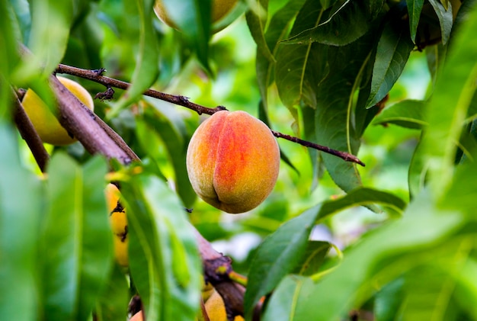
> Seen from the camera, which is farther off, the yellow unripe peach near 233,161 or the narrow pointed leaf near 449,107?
the yellow unripe peach
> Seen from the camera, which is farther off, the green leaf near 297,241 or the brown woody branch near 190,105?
the brown woody branch
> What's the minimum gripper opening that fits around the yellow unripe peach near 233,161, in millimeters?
64 millimeters
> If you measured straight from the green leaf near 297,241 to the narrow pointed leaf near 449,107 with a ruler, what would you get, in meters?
0.127 meters
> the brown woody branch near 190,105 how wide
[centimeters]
0.5 centimeters
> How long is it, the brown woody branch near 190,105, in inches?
8.4 inches
